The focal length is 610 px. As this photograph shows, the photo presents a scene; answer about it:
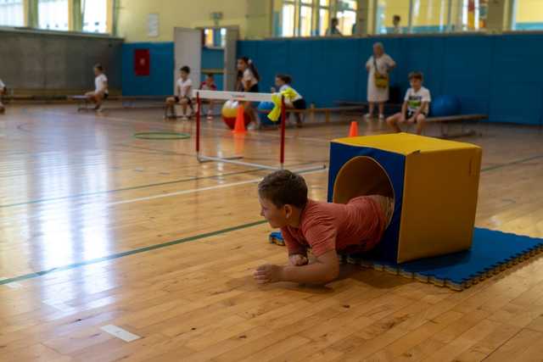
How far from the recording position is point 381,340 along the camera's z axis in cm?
254

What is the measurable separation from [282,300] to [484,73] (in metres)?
12.9

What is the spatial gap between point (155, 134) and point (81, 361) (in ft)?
27.8

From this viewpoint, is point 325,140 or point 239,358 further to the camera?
point 325,140

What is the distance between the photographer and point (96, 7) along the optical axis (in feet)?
69.8

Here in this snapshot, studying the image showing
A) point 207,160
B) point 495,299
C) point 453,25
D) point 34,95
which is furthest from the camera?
point 34,95

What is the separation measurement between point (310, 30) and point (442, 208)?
50.6ft

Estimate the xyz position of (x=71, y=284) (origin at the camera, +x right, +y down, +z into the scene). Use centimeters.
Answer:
(-101, 52, 309)

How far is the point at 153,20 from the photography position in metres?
20.9

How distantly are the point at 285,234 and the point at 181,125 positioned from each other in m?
9.25

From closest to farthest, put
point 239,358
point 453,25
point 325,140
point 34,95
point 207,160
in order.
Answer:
point 239,358 < point 207,160 < point 325,140 < point 453,25 < point 34,95

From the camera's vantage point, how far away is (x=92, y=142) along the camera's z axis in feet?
30.3

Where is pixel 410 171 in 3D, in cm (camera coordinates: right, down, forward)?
(75, -5, 329)

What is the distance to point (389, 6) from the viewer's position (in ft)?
54.1

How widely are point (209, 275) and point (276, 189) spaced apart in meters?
0.66

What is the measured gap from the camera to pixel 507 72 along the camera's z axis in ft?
46.4

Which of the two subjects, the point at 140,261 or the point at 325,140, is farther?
the point at 325,140

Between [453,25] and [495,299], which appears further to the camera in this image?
[453,25]

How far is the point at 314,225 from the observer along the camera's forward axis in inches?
120

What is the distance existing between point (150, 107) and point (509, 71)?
9849 millimetres

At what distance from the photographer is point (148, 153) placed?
8.09 metres

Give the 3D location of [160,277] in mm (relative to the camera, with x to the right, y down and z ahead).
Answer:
(-587, 513, 3240)

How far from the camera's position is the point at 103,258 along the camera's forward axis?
3537 mm
